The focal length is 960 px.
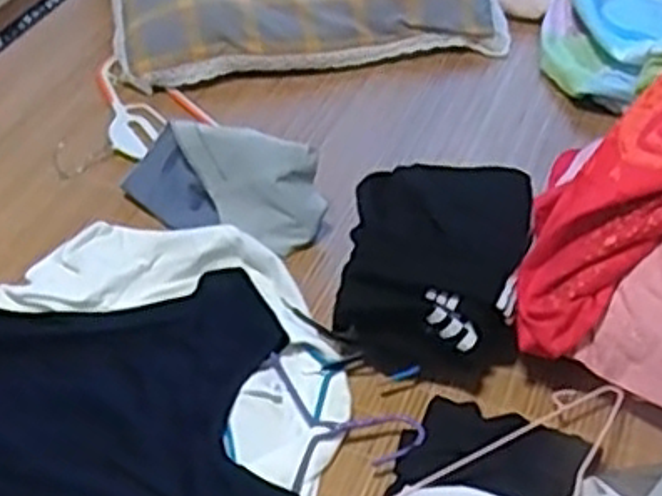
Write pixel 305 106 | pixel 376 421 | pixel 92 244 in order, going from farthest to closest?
pixel 305 106 > pixel 92 244 > pixel 376 421

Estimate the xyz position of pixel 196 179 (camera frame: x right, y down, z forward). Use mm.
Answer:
(-149, -75, 1061)

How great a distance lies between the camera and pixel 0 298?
964 millimetres

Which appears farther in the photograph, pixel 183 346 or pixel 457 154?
pixel 457 154

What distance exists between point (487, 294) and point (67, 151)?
0.553m

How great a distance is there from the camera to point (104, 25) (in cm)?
135.3

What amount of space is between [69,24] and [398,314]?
74.4 centimetres

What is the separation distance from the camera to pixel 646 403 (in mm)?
879

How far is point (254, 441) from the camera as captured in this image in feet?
2.785

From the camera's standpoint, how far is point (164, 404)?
2.893ft

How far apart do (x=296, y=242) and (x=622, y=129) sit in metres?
0.355

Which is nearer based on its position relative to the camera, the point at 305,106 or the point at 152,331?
the point at 152,331

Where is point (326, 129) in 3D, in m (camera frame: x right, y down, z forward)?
(-0.005, -0.150, 1.224)

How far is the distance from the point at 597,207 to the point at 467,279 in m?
0.140

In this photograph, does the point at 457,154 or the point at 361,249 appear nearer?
the point at 361,249

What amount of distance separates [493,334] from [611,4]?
697 millimetres

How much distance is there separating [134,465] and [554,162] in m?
0.626

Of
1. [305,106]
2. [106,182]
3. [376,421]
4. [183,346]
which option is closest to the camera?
[376,421]

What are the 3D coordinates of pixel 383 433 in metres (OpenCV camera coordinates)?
(0.048, 0.170, 0.869)

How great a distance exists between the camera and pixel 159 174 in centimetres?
106.7

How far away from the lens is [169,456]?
32.90 inches

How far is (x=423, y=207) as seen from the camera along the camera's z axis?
935 mm

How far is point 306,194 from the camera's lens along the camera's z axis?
1040 millimetres
